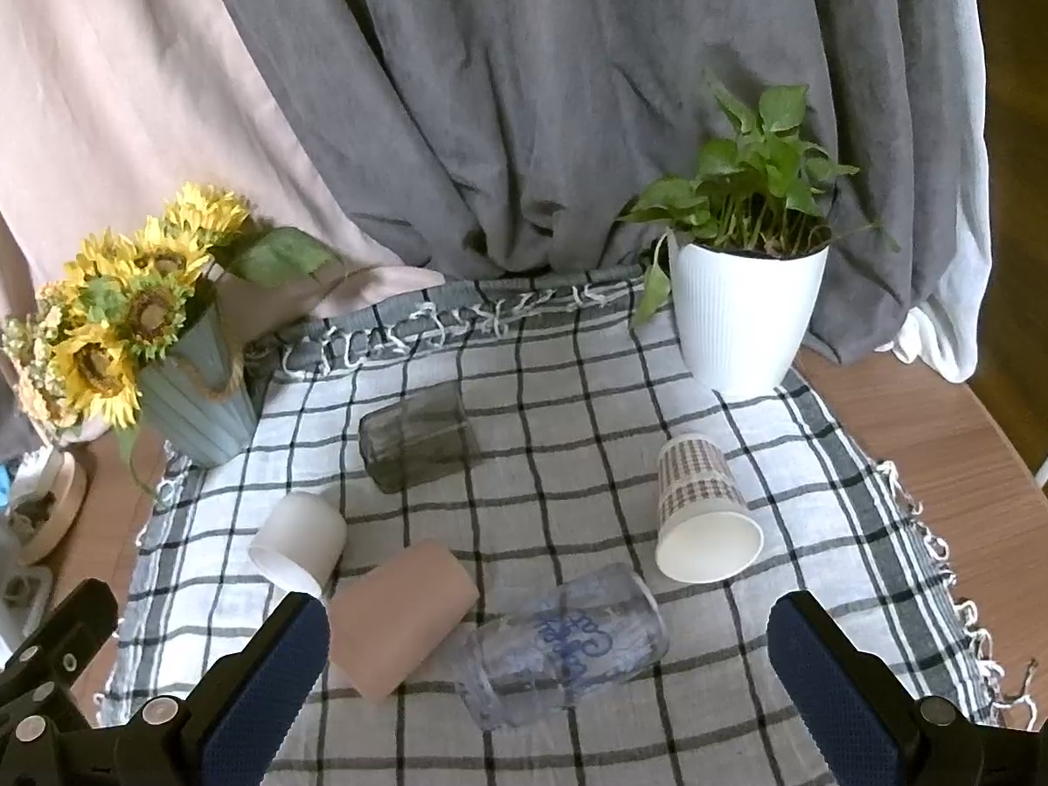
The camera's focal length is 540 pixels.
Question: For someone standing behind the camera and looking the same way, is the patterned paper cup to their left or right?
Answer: right

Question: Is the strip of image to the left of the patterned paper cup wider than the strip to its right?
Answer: yes

